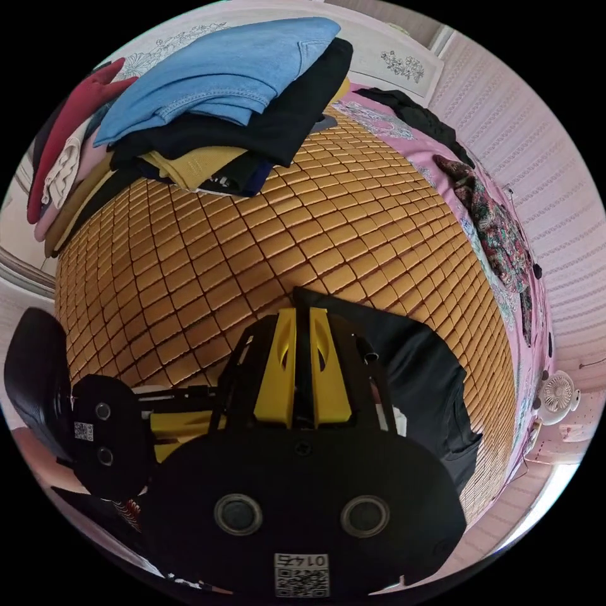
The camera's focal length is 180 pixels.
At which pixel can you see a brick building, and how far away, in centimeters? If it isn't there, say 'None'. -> None
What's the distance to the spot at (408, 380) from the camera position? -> ~20.3 centimetres.
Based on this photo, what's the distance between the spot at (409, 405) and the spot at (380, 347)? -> ~9.7 centimetres.
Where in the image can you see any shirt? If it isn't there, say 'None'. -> (423, 378)
